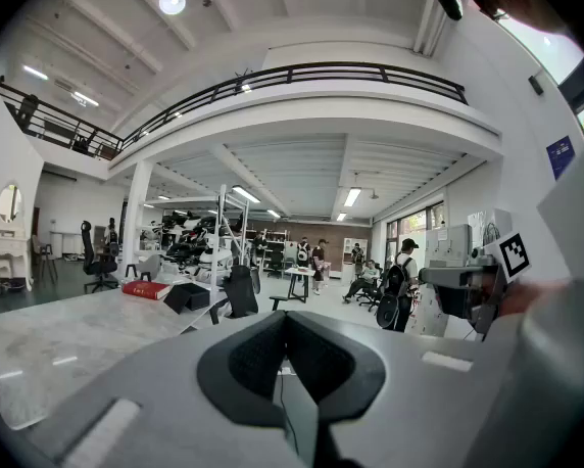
* **nearer item, pixel (252, 140) vs the black box @ (187, 296):** black box @ (187, 296)
* **depth at the red box @ (146, 290) (metres):** 0.69
* **distant one of pixel (336, 118), pixel (231, 164):** pixel (231, 164)
* **measured depth of pixel (307, 161) (metres):** 2.68
* **the black box @ (187, 296) to the red box @ (146, 290) straight line (metres):** 0.32
* **pixel (416, 232) camera depth (metres):** 3.66
* **pixel (352, 252) depth estimate (metres):** 4.89
* **lens-to-pixel (223, 136) distance (metres):** 1.66
